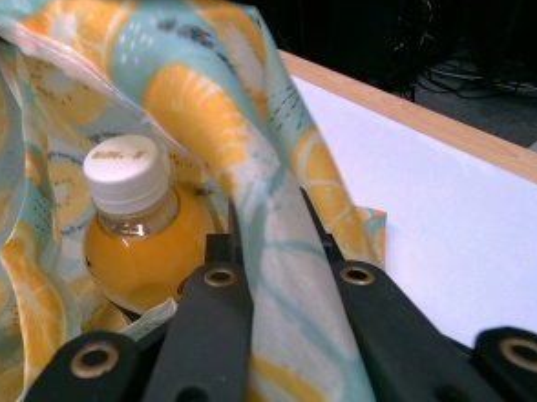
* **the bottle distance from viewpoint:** 15.8 centimeters
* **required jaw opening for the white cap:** 2.8 centimeters
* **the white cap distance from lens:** 14.7 centimeters
